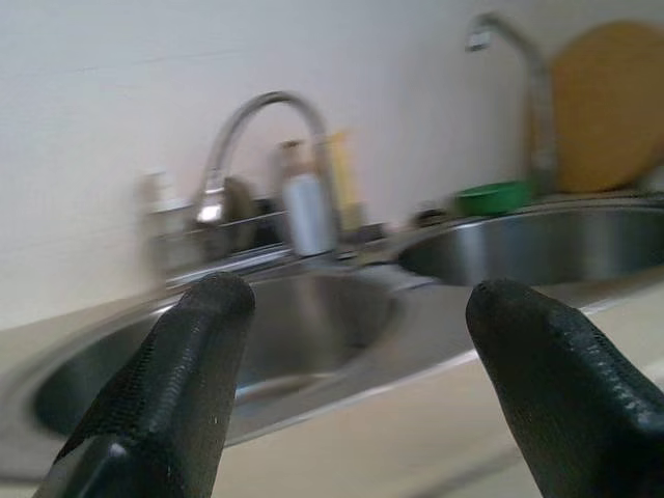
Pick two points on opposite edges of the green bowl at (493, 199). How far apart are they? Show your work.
Actual size: about 13.4 cm
Edges: (455, 206), (530, 194)
Apparent size = sqrt((530 - 455)^2 + (206 - 194)^2) = 76 px
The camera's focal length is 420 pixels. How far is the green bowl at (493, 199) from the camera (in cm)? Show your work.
Depth = focal length * actual size / apparent size = 420 * 13.4 / 76 = 74.1 cm
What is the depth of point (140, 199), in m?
0.659
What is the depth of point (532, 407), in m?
0.076
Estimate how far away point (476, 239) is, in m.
0.728
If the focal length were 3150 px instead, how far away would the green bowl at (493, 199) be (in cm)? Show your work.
Depth = focal length * actual size / apparent size = 3150 * 13.4 / 76 = 555.4 cm
